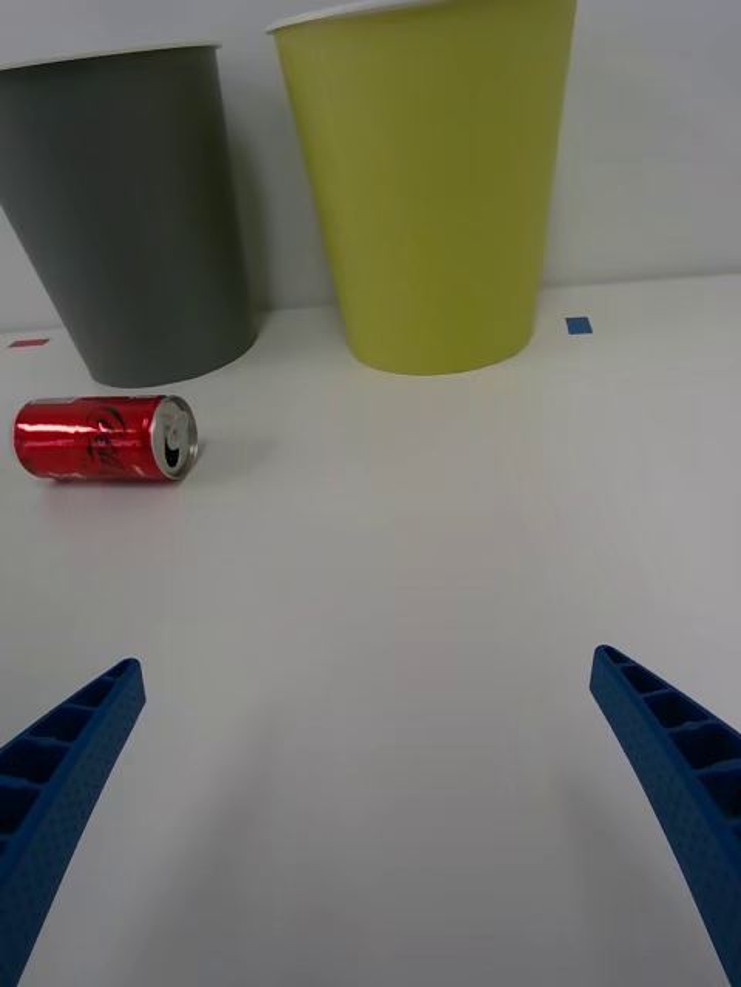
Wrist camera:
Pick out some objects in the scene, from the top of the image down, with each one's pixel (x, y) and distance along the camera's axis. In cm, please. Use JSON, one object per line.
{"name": "yellow-green bin", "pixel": [428, 128], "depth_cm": 35.8}
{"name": "dark gray bin", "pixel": [116, 184], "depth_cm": 41.6}
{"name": "red soda can", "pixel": [148, 437], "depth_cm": 35.4}

